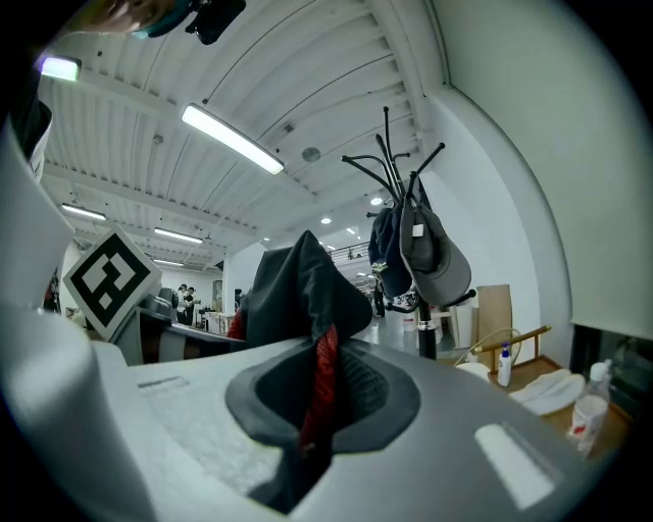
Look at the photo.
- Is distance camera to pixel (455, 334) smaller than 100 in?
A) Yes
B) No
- A
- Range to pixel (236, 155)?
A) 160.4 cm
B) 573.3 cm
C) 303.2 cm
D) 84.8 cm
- A
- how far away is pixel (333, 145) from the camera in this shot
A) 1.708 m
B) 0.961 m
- A
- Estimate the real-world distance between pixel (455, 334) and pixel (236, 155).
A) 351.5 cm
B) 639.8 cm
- A
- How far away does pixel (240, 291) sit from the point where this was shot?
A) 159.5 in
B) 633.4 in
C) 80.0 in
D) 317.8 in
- A
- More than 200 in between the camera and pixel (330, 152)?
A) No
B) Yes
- A
